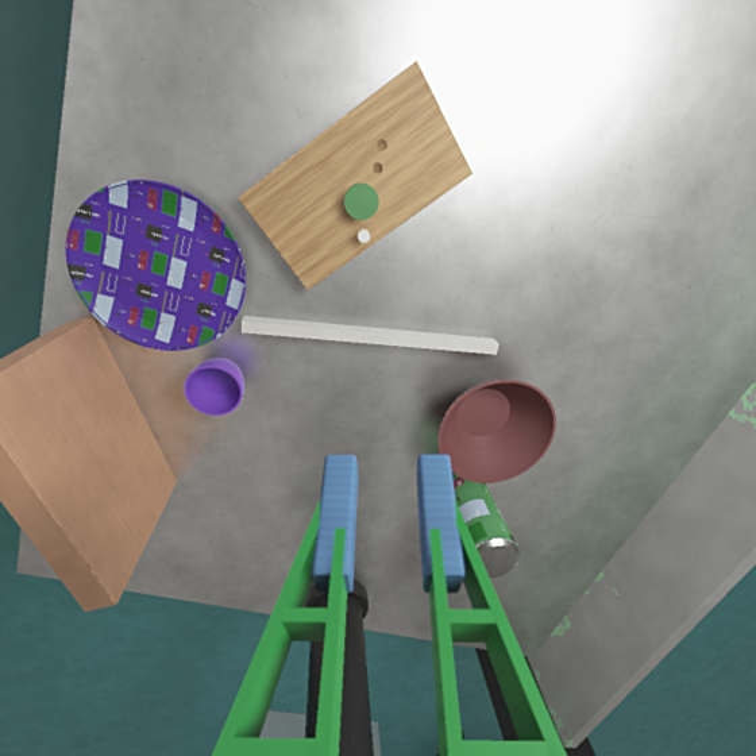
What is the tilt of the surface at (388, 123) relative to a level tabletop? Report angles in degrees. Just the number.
0
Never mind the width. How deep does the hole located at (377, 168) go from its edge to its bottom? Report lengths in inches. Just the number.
0.2
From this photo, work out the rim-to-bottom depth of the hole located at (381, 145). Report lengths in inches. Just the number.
0.2
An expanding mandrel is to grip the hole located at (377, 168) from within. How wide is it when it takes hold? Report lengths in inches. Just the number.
0.3
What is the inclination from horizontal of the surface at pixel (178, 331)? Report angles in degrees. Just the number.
16
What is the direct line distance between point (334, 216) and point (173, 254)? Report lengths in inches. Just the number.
6.0
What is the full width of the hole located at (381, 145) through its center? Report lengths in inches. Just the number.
0.4
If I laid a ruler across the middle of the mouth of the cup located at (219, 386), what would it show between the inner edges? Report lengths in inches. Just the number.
2.0
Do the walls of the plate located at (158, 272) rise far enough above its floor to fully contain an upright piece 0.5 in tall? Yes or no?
No
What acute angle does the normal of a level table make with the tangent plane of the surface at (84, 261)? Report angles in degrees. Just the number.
70
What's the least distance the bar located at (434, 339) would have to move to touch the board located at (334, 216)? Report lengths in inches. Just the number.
1.4
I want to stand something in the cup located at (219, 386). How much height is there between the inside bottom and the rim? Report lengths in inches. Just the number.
1.2
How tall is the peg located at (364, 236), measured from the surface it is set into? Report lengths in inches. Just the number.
0.5
